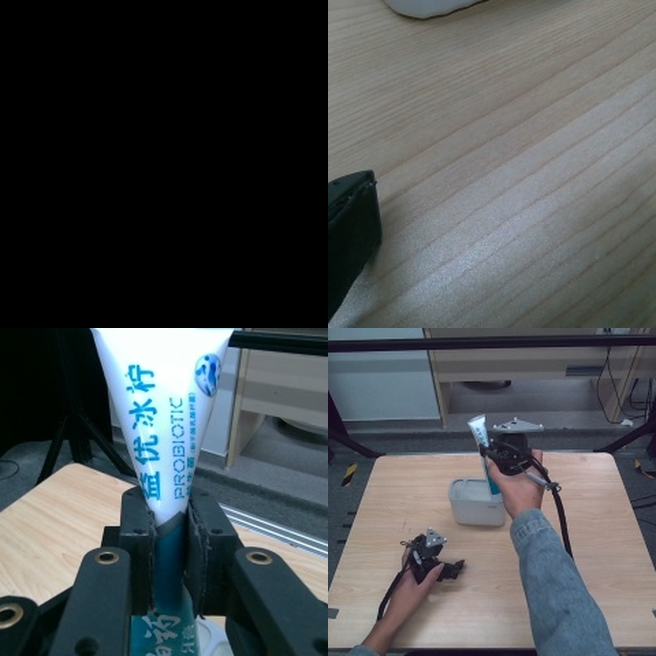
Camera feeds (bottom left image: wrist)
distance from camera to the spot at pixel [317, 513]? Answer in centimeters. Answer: ~133.6 centimeters
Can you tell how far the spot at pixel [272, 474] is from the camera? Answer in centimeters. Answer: ~153.3 centimeters
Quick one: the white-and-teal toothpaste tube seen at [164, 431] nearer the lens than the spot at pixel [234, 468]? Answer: yes
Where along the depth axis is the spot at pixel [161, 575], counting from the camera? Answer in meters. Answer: ~0.094 meters
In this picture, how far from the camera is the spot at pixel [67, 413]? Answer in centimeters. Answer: ~143.3 centimeters
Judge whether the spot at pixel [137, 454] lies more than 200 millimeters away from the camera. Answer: no
